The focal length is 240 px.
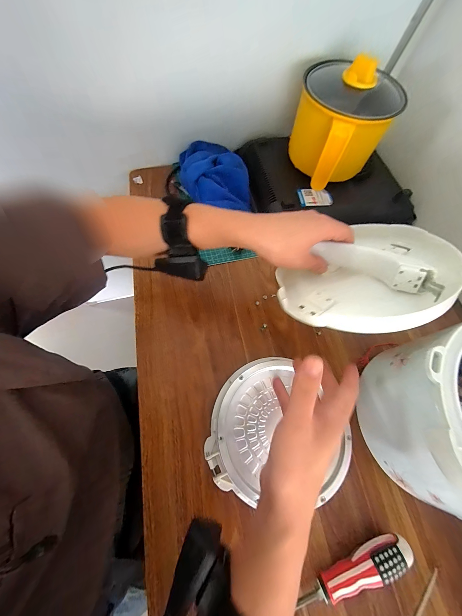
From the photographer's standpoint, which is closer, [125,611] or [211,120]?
[125,611]

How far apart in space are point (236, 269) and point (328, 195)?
0.779 feet

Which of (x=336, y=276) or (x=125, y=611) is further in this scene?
(x=125, y=611)

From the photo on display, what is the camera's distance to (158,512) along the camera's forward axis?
306 millimetres

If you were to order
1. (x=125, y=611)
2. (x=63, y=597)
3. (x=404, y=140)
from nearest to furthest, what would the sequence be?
1. (x=63, y=597)
2. (x=125, y=611)
3. (x=404, y=140)

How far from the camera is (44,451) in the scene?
0.219 metres

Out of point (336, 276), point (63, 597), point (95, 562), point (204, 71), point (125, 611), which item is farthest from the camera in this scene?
point (204, 71)

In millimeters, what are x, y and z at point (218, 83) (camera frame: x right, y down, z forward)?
(-25, -451, 478)

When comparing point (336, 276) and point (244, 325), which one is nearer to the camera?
point (336, 276)

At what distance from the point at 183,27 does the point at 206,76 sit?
4.83 inches

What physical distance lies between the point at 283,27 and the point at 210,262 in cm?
42.6

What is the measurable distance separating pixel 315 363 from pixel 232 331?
0.697 ft

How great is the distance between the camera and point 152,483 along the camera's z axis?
0.319 meters

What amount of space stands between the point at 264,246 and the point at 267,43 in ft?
1.439

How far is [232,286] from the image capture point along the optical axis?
0.437m

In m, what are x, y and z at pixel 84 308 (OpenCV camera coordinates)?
(-0.726, 0.004, 1.178)

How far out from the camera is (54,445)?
229 millimetres

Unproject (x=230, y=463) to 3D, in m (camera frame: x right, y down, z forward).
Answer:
(-0.001, 0.204, 0.313)

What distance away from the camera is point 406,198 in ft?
1.591

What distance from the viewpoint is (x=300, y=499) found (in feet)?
0.608

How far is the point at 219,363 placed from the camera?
0.383 metres

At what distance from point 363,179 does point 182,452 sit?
618 millimetres

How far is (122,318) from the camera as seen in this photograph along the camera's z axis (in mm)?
1225
